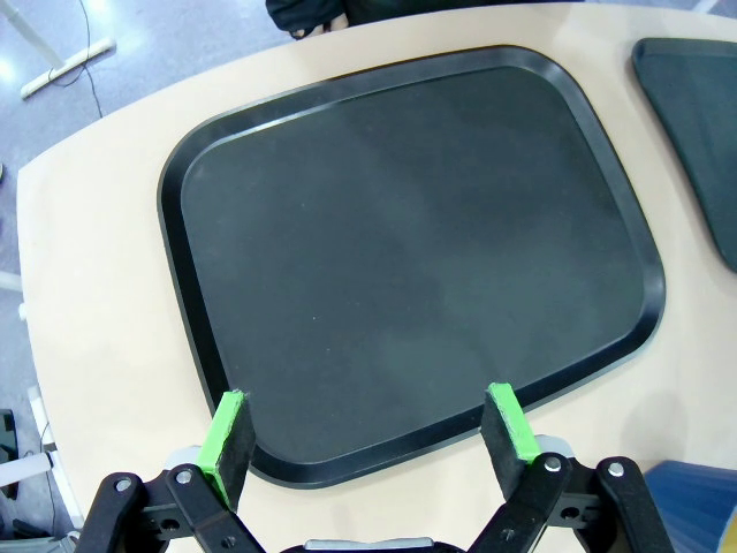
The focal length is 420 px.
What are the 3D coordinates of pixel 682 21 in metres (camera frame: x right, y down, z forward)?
(0.396, -0.329, 0.334)

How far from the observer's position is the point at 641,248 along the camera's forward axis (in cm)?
27.9

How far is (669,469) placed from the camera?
0.793ft

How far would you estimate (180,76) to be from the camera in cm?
123.5

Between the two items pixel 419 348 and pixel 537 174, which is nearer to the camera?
pixel 419 348

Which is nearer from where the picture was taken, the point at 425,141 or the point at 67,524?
the point at 425,141

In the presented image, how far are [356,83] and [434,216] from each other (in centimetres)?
11.7

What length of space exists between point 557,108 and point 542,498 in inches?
12.36

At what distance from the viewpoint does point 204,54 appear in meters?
1.25

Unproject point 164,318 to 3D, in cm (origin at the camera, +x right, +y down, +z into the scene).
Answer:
(-14.1, 2.4, 26.6)

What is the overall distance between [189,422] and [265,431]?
55mm

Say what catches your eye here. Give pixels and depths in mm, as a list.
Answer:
- black tray [402, 255]: 274 mm

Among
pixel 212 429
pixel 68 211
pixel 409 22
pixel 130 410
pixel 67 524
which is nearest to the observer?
pixel 212 429

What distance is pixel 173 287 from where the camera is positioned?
10.06 inches

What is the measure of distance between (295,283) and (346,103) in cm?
13.9

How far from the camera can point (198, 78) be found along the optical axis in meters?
0.29

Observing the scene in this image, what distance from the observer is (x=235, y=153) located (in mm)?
282

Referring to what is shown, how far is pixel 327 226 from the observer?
276 mm
